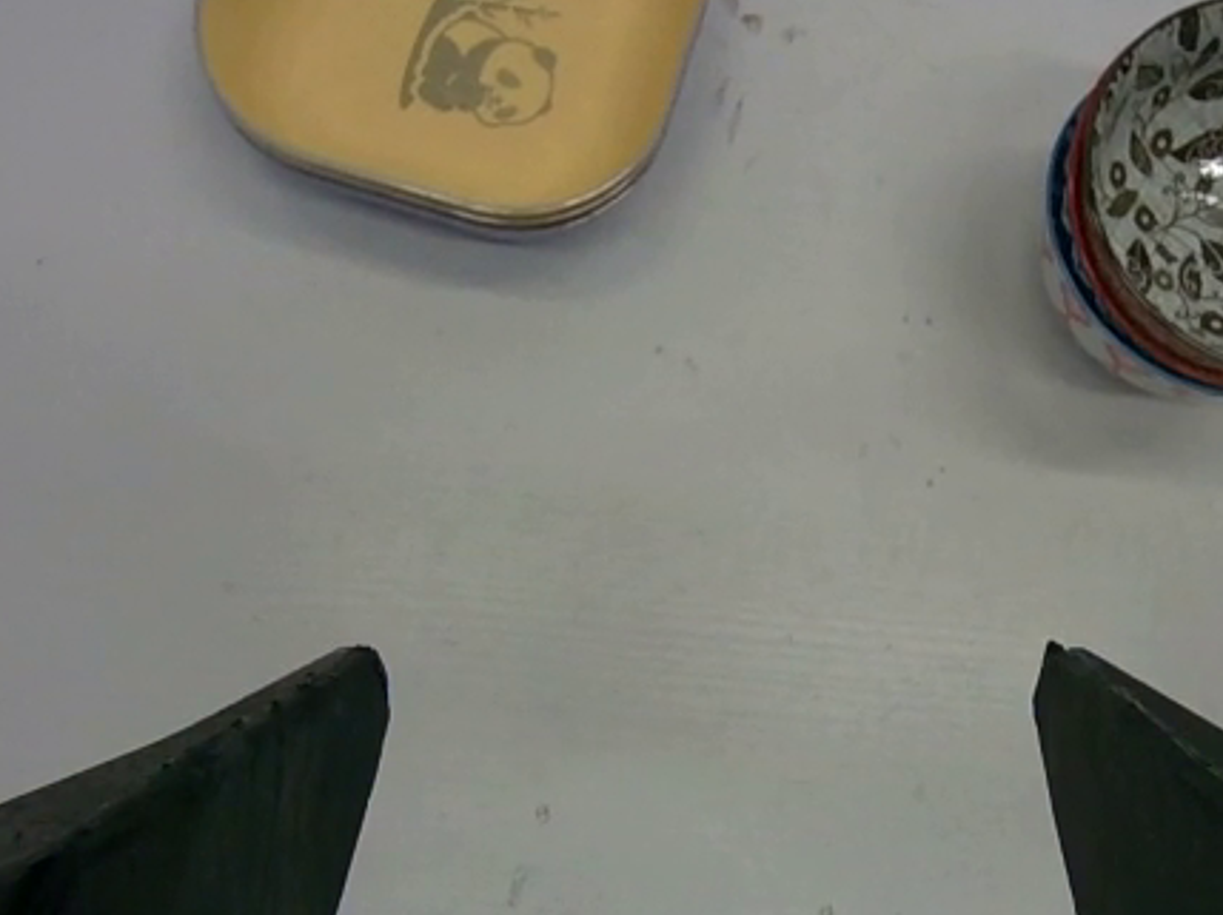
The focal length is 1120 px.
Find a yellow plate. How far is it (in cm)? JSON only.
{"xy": [454, 35], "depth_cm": 36.9}
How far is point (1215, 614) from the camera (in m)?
0.38
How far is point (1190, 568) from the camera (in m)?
0.38
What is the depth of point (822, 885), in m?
0.34
